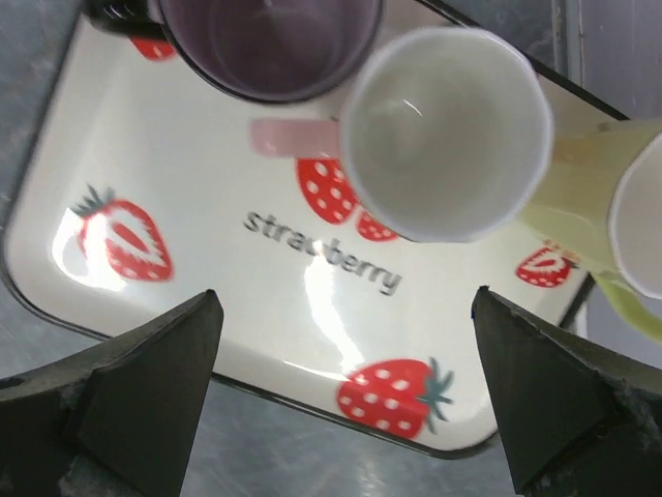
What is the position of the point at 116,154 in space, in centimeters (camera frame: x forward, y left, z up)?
(26.8, 12.6, 5.5)

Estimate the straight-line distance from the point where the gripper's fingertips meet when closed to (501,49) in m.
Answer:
0.110

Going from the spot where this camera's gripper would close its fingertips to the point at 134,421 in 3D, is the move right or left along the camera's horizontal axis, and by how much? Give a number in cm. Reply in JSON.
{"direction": "left", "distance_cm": 4.5}

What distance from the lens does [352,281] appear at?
0.300m

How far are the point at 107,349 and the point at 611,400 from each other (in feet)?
0.316

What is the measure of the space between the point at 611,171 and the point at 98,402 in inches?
8.05

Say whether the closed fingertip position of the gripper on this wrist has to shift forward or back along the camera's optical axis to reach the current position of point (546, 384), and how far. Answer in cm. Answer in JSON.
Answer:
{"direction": "back", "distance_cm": 5.7}

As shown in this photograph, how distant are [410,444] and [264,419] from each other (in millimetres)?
106

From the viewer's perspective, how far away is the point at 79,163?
267 mm

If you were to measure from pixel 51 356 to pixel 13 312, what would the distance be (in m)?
0.036

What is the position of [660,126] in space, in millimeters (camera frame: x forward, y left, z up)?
(182, -140, 52)

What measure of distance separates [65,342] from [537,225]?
306mm

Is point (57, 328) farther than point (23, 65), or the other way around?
point (57, 328)

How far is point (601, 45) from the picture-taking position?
28.0 centimetres

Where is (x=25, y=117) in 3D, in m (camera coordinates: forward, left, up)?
(0.263, 0.175, 0.075)

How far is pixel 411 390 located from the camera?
32.2 cm

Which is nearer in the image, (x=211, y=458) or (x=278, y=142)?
(x=278, y=142)

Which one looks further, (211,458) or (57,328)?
(211,458)

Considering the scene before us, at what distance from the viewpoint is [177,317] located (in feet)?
0.384

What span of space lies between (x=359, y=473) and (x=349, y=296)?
5.68 inches

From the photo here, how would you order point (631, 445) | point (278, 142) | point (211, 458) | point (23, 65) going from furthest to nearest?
point (211, 458) > point (23, 65) > point (278, 142) > point (631, 445)

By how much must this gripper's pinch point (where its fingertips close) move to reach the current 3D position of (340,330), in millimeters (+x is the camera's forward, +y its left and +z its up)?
(158, -2, -39)

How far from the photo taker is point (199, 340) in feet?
0.420

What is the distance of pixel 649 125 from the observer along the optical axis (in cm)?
19.1

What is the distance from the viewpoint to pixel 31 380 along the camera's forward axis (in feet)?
0.257

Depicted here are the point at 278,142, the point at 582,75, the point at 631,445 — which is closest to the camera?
the point at 631,445

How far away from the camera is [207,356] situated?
135 mm
